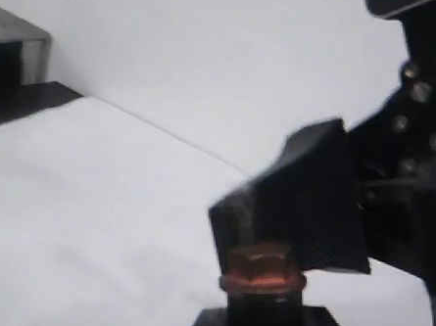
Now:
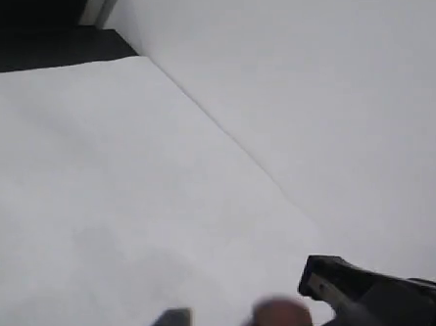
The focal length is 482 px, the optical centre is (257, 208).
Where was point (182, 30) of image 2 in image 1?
[118, 59]
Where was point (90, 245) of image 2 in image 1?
[89, 260]
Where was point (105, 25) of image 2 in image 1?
[46, 80]
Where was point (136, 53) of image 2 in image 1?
[81, 95]
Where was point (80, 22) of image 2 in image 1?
[23, 82]
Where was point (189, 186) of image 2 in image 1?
[166, 191]
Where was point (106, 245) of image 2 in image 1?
[103, 257]
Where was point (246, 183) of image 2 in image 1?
[219, 177]
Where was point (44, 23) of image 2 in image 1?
out of view
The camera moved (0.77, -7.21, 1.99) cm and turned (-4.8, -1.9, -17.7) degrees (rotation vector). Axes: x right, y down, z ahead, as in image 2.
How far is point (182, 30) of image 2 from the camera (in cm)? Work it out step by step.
Match in image 1: (118, 59)
Lens distortion: small
Without the rotation = (118, 59) rotated by (4.8, 1.9, 17.7) degrees = (190, -19)
Shift in y = -19 − 30 = -49 px
Pixels from centre = -19 − 208 = -227 px
Depth = (focal length × move down − pixels from centre × move ahead) / shift = (482 × (-7.21) − (-227) × 1.99) / (-49) = (-3475.22 − (-451.73)) / (-49) = -3023.49 / (-49) = 61.7 cm
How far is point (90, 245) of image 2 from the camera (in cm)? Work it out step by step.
Match in image 1: (89, 260)
Lens distortion: small
Without the rotation = (89, 260) rotated by (4.8, 1.9, 17.7) degrees = (105, 169)
Shift in y = 169 − 245 = -76 px
Pixels from centre = 169 − 208 = -39 px
Depth = (focal length × move down − pixels from centre × move ahead) / shift = (482 × (-7.21) − (-39) × 1.99) / (-76) = (-3475.22 − (-77.61)) / (-76) = -3397.61 / (-76) = 44.7 cm
